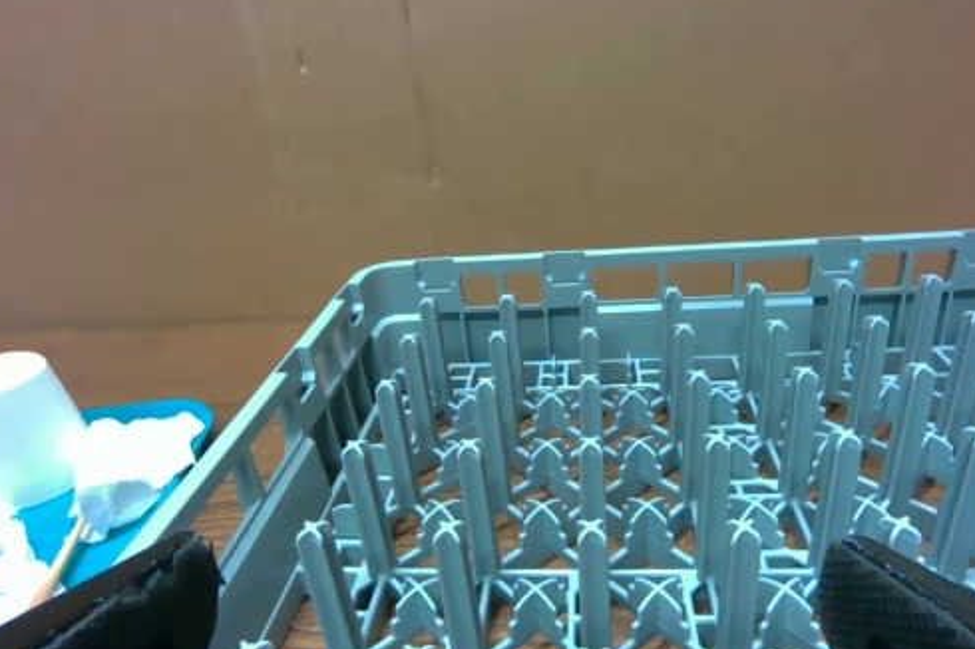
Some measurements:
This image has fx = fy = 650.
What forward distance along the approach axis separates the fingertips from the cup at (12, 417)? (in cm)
26.1
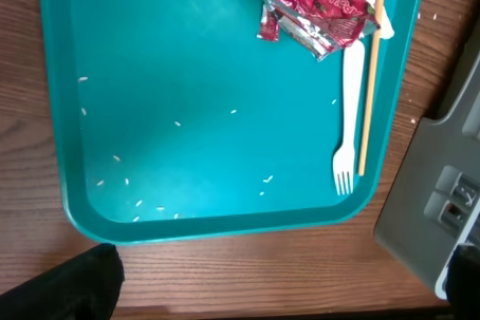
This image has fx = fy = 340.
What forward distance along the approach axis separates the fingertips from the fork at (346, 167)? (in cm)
24.8
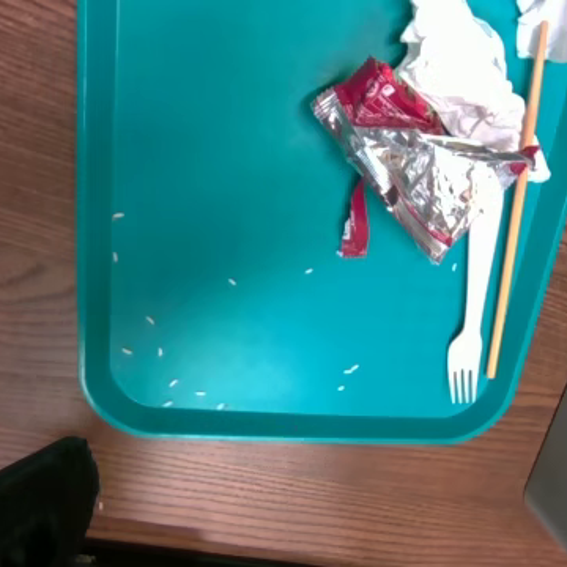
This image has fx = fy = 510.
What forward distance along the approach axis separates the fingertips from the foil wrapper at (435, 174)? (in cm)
22.4
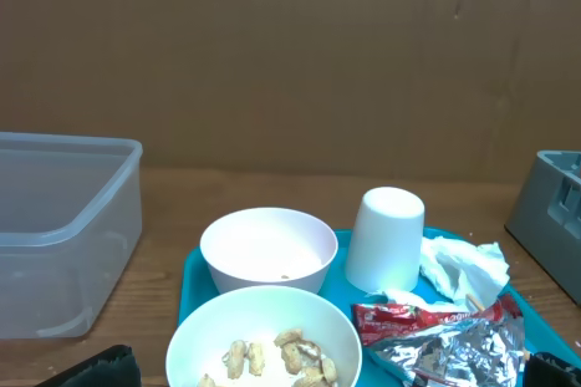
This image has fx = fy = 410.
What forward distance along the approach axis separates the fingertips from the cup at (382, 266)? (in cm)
23.9
